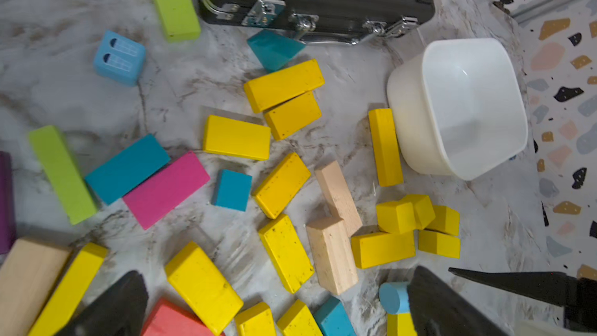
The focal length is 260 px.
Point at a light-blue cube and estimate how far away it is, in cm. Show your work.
Pixel: (119, 57)
Edges: (111, 79), (128, 39)
Apparent size = √((128 − 111)² + (79 − 39)²) = 43 px
Physical size ≈ 3.1 cm
Depth = focal length × physical size / apparent size = 260 × 3.1 / 43 = 18.7 cm
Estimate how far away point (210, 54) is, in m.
0.25
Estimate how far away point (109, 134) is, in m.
0.21
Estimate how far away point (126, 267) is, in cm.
19.9
